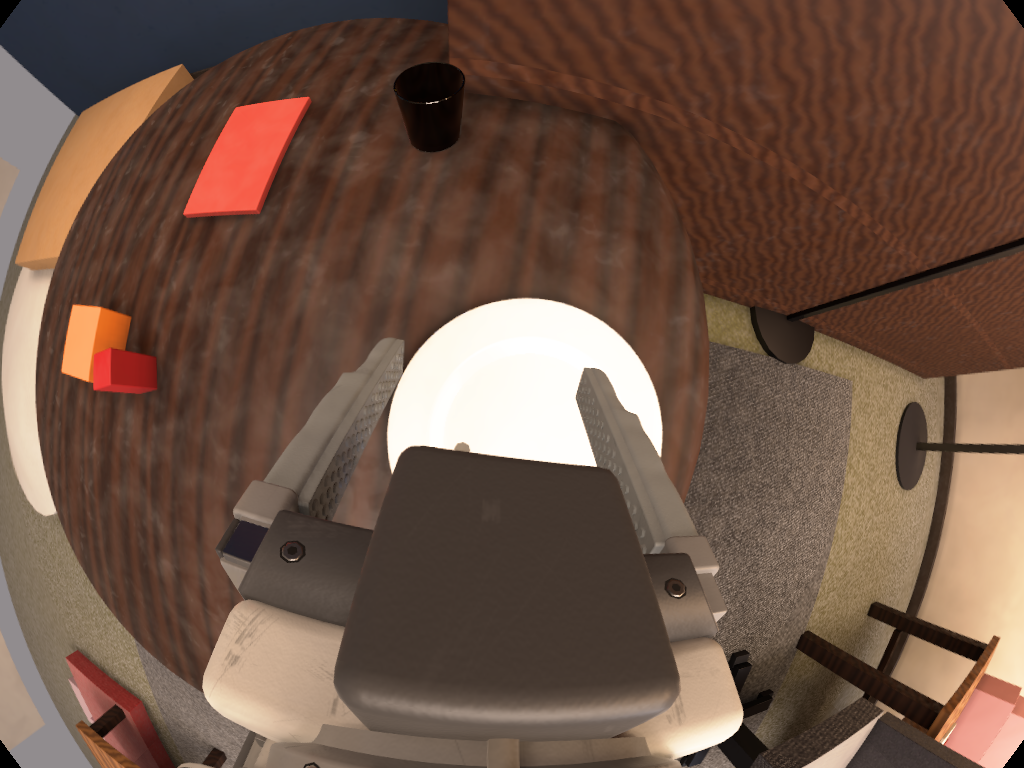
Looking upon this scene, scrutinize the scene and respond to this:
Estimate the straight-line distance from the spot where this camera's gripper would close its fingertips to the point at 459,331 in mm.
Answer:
175

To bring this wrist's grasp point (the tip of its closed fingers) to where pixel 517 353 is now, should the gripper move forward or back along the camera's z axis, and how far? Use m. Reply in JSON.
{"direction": "forward", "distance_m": 0.175}

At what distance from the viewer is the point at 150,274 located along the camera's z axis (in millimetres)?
309

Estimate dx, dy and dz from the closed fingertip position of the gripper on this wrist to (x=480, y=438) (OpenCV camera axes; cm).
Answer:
(-2.0, 5.6, 16.7)

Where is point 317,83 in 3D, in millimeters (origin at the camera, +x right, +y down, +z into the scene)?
(-266, -412, 349)

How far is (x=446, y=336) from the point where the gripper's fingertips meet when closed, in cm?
17.5

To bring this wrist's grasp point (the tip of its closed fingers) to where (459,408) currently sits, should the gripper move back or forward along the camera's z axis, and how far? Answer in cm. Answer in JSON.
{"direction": "forward", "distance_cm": 16.7}

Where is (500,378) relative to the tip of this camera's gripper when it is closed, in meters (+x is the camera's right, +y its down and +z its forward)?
(-0.002, 0.002, 0.173)

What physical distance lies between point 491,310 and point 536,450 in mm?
134

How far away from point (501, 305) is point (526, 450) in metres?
0.135

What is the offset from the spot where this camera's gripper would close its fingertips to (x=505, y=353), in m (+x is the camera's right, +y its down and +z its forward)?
(0.003, -0.021, 0.173)

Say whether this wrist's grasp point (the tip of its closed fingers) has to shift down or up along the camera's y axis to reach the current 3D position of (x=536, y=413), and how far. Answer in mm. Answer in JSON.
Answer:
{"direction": "down", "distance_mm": 34}

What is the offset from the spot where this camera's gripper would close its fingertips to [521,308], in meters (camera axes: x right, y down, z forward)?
(0.018, -0.063, 0.173)

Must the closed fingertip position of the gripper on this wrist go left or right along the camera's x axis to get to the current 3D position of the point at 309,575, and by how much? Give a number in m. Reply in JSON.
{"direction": "left", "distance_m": 0.023}

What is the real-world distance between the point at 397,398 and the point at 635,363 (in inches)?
8.84

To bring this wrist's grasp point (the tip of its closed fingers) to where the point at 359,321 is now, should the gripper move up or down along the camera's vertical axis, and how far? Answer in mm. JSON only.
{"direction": "up", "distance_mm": 53}

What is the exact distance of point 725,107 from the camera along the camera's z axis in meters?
0.306

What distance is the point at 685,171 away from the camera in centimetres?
44.9

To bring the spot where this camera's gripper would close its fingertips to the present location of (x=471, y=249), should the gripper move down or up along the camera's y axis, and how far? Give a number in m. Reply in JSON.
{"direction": "up", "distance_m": 0.126}

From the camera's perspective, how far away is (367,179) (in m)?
0.347
